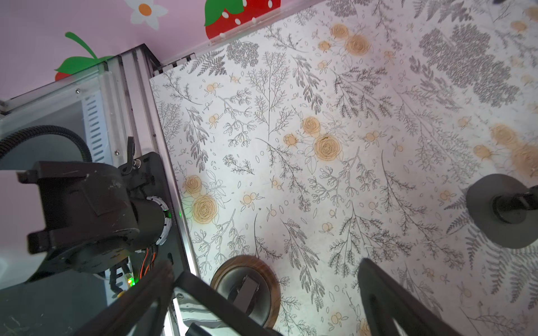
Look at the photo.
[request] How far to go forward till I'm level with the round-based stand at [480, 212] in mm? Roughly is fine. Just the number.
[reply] 132
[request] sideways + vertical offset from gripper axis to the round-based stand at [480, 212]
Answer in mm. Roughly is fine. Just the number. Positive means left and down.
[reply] -278, 73
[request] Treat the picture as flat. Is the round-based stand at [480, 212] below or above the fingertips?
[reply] above
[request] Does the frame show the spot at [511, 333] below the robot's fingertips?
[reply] yes
